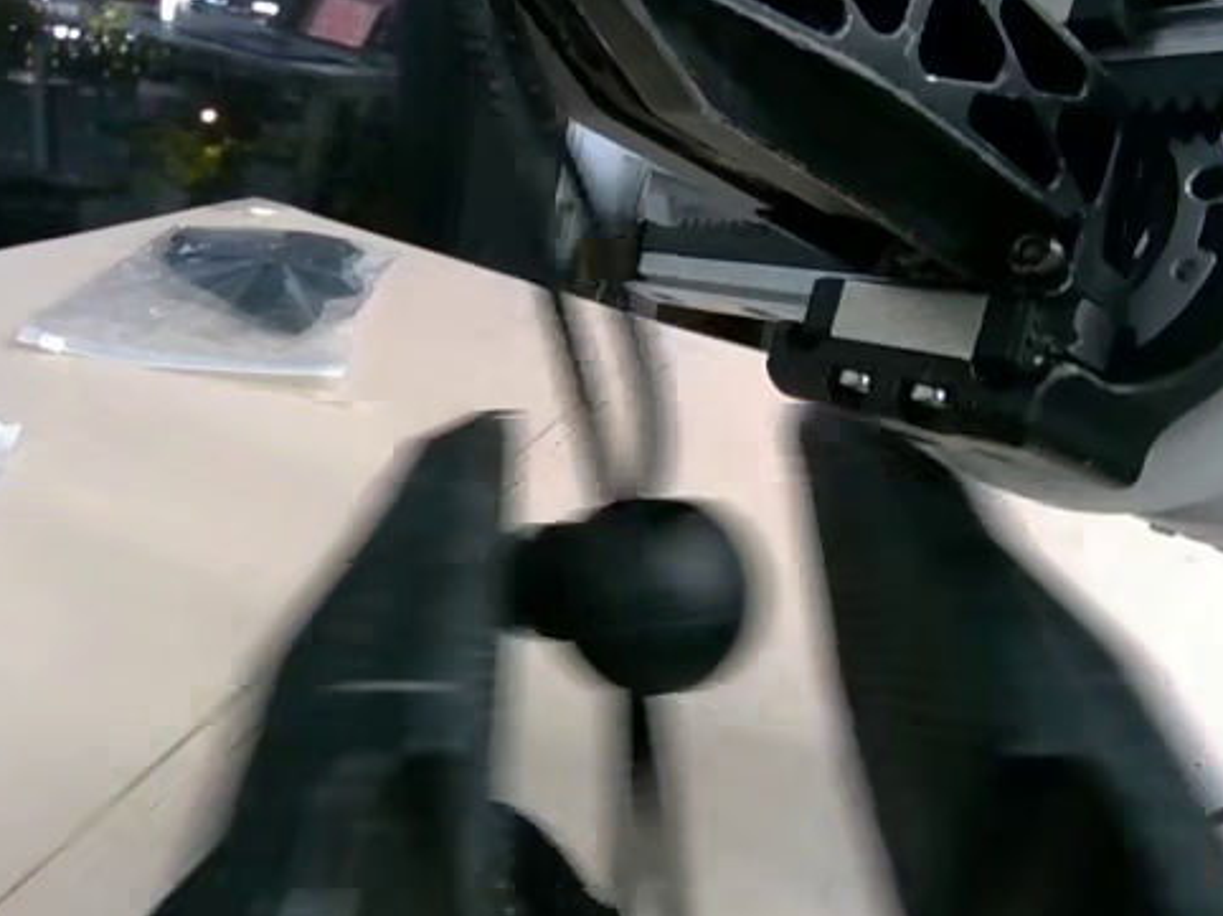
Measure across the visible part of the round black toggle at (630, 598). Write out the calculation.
Actual size ≈ 2.0 cm
Edges: (630, 498), (630, 691)
Apparent size = 691 - 498 = 193 px
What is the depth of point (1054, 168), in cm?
8.8
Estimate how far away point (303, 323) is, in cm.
61.1
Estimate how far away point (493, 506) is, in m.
0.086
